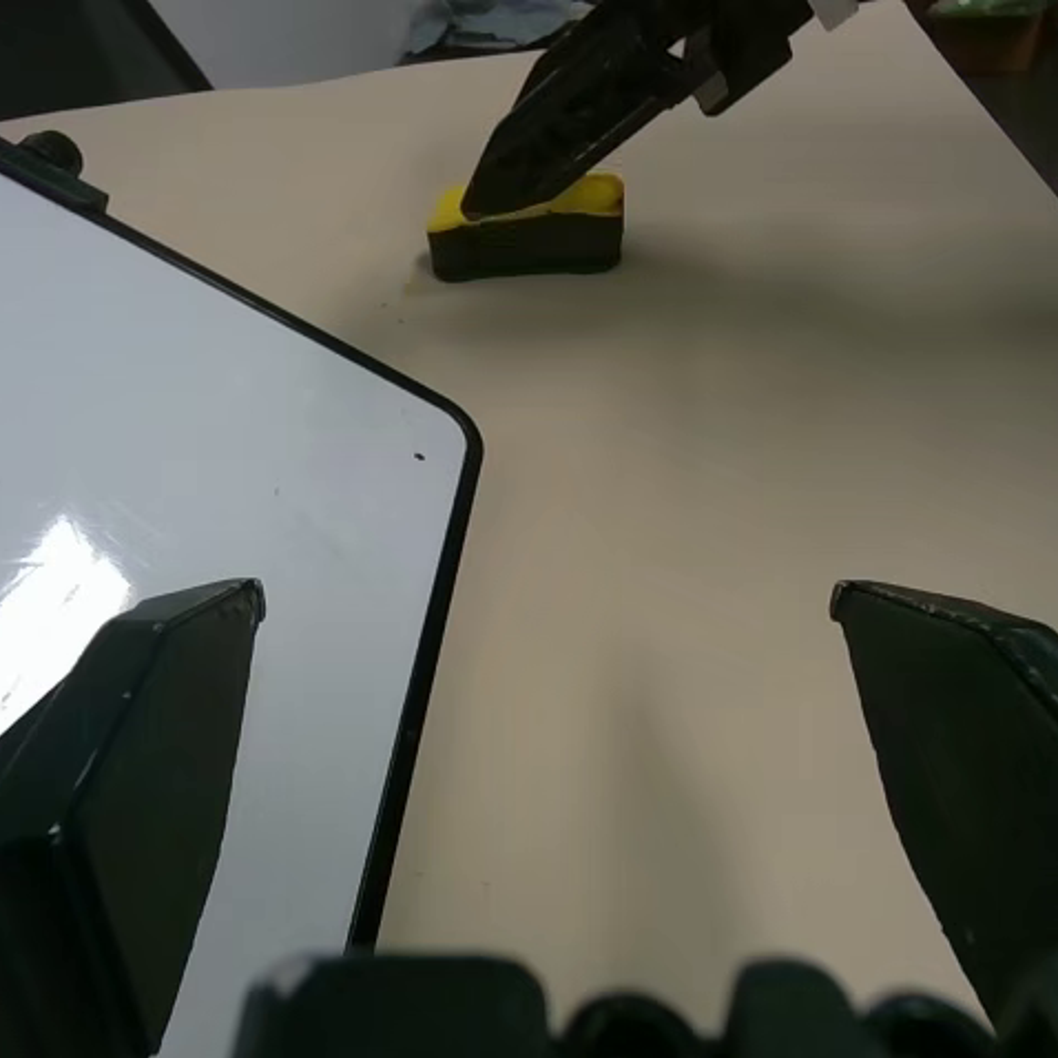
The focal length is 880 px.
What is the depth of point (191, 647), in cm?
7.8
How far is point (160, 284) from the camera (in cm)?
19.8
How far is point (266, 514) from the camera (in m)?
0.175
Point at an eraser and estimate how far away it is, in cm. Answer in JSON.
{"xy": [527, 226], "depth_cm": 29.7}
